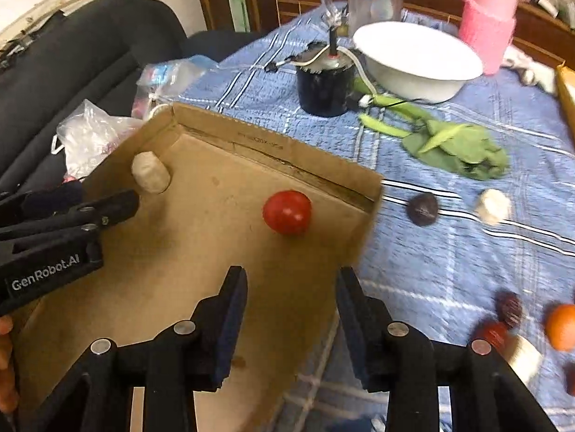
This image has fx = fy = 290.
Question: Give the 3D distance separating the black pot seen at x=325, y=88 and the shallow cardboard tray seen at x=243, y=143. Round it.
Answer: 4 inches

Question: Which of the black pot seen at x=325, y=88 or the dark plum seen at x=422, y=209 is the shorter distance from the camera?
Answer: the dark plum

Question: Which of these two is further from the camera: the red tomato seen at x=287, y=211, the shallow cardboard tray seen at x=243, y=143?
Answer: the shallow cardboard tray

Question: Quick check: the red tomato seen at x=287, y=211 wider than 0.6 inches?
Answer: yep

